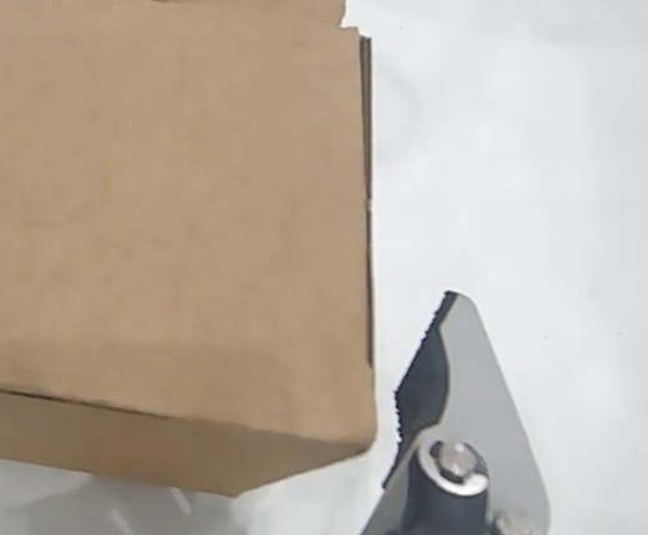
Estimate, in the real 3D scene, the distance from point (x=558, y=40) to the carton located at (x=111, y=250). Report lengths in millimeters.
240 mm.
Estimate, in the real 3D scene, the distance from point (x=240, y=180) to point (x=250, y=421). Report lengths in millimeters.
39 mm.
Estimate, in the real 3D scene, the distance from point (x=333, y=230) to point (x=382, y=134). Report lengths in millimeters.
127 mm.
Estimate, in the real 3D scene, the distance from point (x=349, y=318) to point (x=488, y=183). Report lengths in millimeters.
146 mm.
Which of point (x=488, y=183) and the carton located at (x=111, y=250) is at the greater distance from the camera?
Point (x=488, y=183).
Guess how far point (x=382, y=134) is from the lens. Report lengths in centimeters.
22.1 cm.
